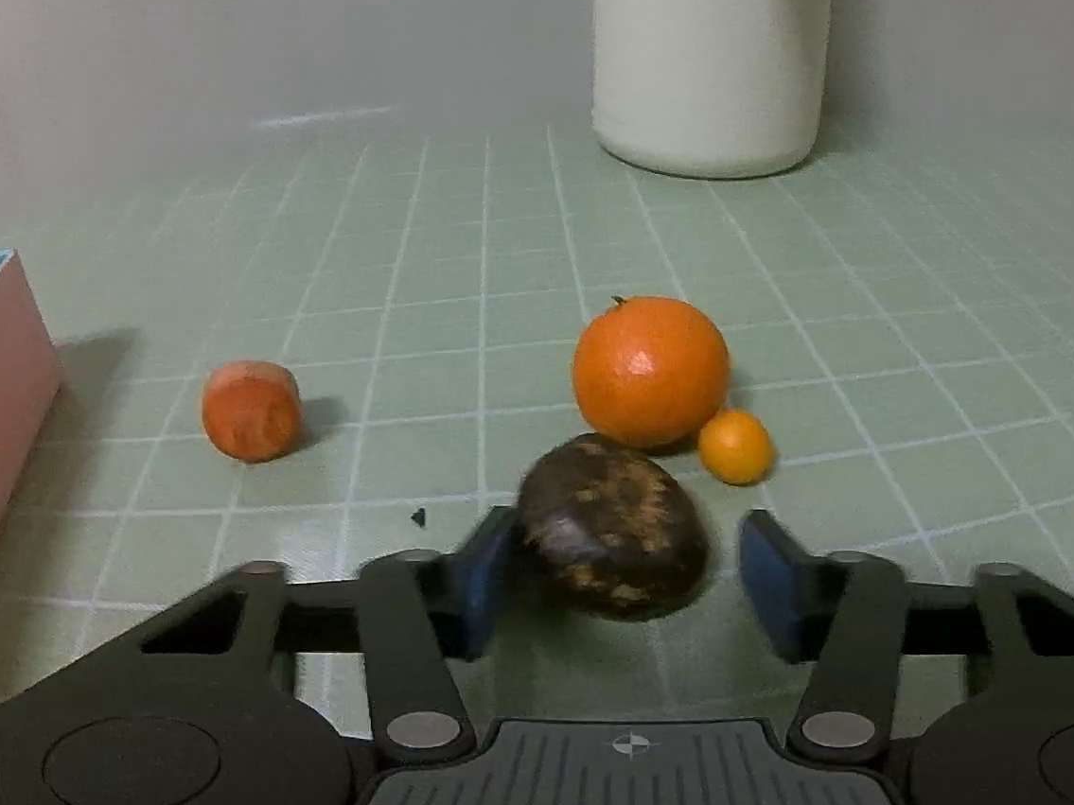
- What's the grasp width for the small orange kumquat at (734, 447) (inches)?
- 0.7 inches
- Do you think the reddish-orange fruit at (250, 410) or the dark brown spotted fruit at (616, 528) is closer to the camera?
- the dark brown spotted fruit
